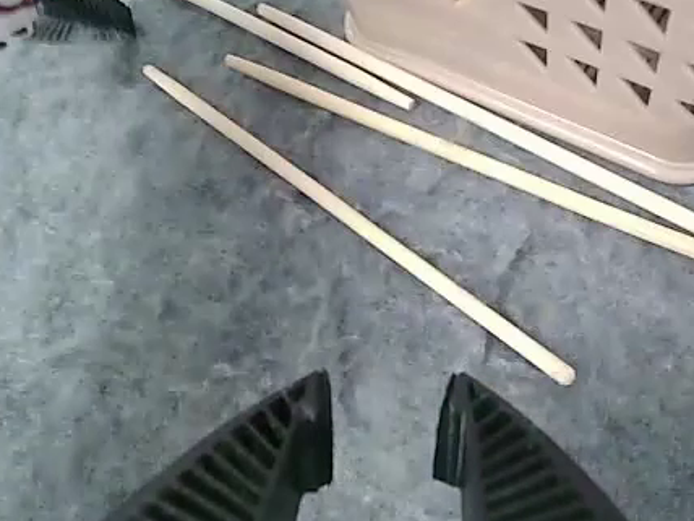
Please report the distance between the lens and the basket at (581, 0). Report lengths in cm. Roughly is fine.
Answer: Maybe 20 cm.
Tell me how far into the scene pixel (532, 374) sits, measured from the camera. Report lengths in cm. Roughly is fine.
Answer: It's about 23 cm away.
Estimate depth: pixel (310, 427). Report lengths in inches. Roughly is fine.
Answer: Approximately 5 in.
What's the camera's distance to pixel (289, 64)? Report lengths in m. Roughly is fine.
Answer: The depth is 0.31 m.
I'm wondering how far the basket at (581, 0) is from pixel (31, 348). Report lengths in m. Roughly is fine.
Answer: roughly 0.23 m
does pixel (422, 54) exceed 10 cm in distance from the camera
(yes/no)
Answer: yes
